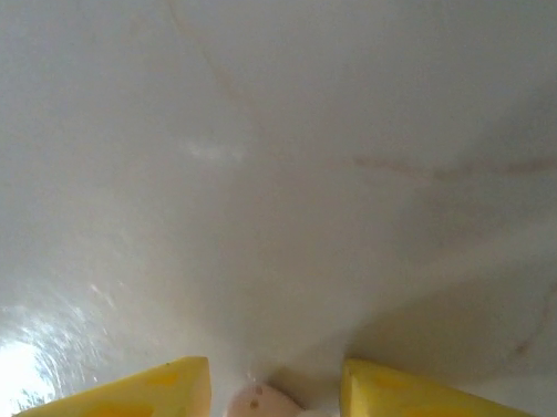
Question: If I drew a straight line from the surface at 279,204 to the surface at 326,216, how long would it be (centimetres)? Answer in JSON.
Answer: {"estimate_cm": 0.8}

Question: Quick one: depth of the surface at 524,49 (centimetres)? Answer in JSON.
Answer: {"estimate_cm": 5.4}

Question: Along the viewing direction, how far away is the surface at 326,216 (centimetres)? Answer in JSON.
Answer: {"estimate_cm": 7.4}

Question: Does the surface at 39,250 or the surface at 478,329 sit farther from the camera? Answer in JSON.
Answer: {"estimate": "surface at 39,250"}

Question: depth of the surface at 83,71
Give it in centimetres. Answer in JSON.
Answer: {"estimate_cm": 7.5}

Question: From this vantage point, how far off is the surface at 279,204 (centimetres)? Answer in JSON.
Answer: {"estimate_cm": 7.6}

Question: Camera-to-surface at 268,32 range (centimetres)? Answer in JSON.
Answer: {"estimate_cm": 6.2}

